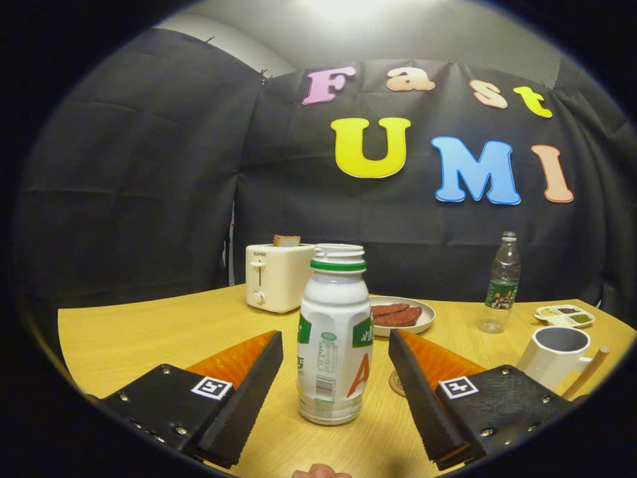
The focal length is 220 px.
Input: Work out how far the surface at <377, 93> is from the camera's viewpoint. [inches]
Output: ~30.7 inches
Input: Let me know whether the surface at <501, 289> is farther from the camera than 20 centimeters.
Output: yes
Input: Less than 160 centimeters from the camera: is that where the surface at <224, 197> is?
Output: yes
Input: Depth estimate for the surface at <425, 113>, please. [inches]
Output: ~27.5 inches
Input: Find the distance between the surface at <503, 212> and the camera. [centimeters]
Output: ~57.4 centimeters
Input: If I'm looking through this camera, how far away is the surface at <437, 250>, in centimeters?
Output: ~68.1 centimeters
